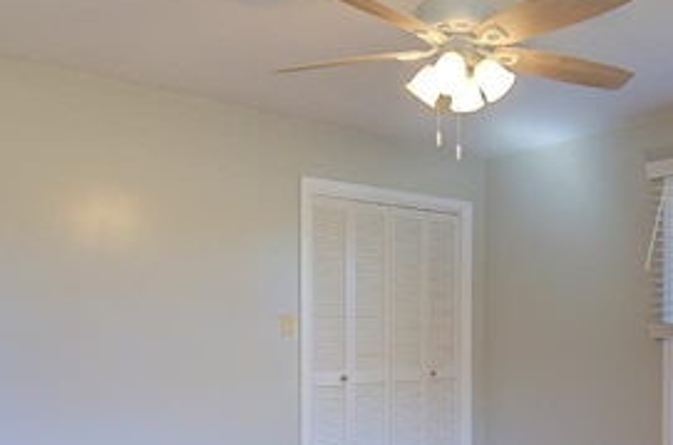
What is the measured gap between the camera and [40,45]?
3.57m

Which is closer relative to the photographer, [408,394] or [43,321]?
[43,321]

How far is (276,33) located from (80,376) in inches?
74.0

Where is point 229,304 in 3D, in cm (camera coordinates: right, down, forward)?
(-56, 47, 413)

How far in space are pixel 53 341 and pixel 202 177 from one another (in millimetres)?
1113

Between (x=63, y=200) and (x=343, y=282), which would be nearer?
(x=63, y=200)

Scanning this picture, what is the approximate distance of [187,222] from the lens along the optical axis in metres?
4.07

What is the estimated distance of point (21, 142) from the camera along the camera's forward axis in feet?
12.3

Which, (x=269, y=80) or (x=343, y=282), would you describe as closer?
(x=269, y=80)

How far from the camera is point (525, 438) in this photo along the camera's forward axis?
4582 millimetres

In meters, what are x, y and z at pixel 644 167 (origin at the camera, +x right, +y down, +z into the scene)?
(1.75, -0.32, 3.95)

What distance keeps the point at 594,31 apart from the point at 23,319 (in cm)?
282

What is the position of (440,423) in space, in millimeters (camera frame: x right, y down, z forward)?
(711, 1374, 4775)

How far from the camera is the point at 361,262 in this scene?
4.59 metres

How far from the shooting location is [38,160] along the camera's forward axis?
148 inches

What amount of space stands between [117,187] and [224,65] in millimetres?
839

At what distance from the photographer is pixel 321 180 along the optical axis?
4474 mm

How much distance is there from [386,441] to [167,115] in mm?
2290

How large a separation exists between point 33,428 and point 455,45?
2.61m

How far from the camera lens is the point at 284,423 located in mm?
4204

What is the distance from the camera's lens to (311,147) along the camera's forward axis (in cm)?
448
